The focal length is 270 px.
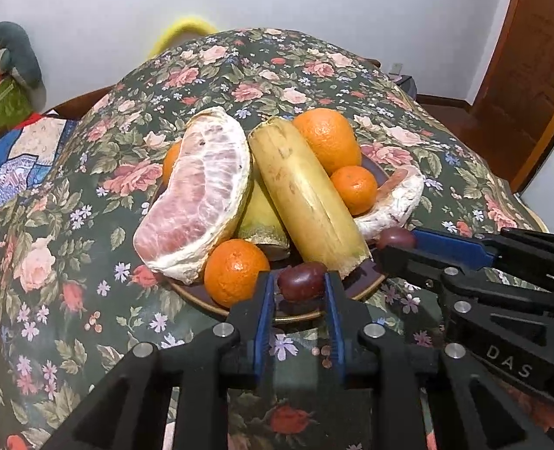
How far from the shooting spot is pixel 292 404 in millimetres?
119

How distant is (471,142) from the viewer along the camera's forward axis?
1.44 metres

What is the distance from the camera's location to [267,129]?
155mm

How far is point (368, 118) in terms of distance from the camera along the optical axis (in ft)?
1.03

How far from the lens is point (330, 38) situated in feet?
3.91

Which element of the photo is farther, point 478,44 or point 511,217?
point 478,44

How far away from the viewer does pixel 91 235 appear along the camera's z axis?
0.17 metres

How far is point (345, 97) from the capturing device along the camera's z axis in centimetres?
35.8

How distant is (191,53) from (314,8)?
3.429 ft

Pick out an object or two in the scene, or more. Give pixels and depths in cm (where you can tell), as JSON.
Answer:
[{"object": "wooden door", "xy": [539, 39]}, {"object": "brown plate", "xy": [195, 300], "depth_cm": 14.1}, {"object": "big peeled pomelo wedge", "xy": [195, 201], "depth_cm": 14.6}, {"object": "small dark red fruit", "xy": [302, 286], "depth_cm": 11.2}]

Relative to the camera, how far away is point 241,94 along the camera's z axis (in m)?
0.35

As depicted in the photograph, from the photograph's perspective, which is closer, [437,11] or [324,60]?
[324,60]

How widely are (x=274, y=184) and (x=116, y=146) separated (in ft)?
0.68

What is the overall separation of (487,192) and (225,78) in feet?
1.31

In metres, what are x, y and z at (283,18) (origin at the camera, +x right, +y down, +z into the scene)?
(0.010, -1.035, 1.061)

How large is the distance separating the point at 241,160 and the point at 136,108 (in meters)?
0.33

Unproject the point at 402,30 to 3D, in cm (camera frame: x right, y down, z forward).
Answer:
(73.9, -118.2, 117.3)

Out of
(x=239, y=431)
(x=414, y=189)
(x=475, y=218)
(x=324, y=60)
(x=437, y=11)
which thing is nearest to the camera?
(x=239, y=431)
